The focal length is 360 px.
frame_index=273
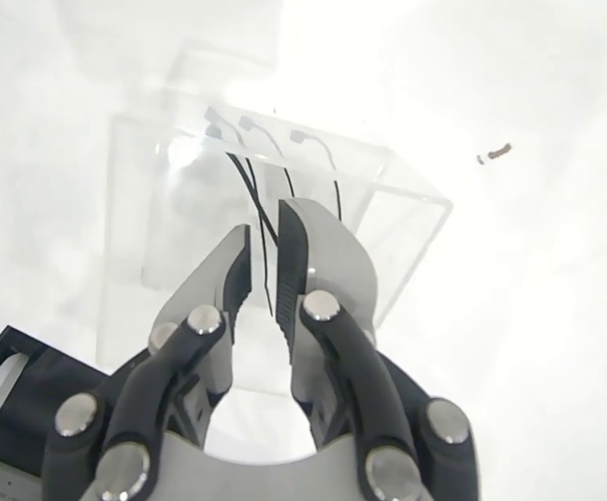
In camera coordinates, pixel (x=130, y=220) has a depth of 5 inches.
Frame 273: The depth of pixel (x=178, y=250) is 6 inches.
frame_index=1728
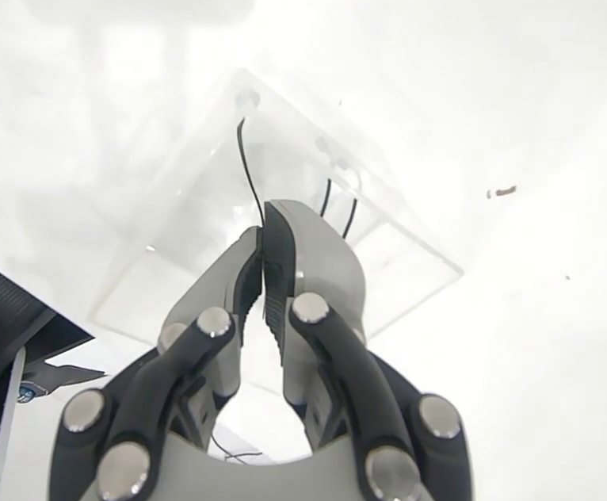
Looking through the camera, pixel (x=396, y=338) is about 9 inches away.
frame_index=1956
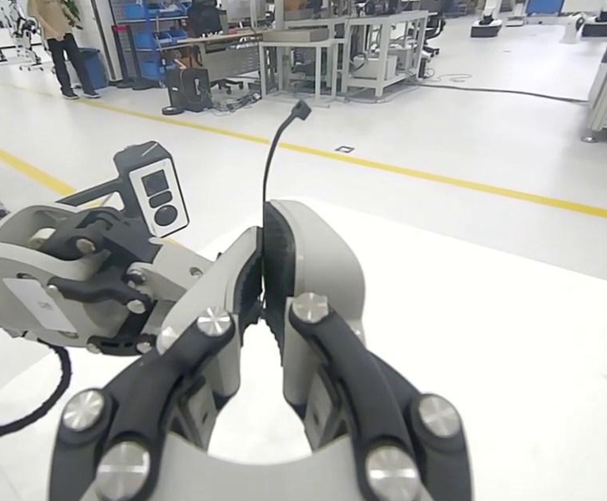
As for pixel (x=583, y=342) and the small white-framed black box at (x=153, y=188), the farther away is pixel (x=583, y=342).
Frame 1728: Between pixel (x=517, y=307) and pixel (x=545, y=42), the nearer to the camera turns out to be pixel (x=545, y=42).
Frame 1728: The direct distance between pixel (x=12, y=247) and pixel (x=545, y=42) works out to 9 inches.
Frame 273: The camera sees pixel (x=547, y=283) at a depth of 7 inches.
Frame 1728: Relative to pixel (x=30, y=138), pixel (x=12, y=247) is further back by 1 inch.
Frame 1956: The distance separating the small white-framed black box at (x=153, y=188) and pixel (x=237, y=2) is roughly 182 inches.
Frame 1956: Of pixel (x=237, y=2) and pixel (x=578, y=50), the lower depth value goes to pixel (x=237, y=2).
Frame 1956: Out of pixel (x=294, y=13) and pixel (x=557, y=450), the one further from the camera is pixel (x=294, y=13).
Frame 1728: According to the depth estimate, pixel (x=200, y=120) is 5 inches from the camera.
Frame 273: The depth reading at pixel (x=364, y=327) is 4 inches.
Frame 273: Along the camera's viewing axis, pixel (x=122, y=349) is 7 inches out.
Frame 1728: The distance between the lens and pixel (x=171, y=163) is 5 inches.
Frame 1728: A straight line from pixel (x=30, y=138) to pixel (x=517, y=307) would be 10 inches long.
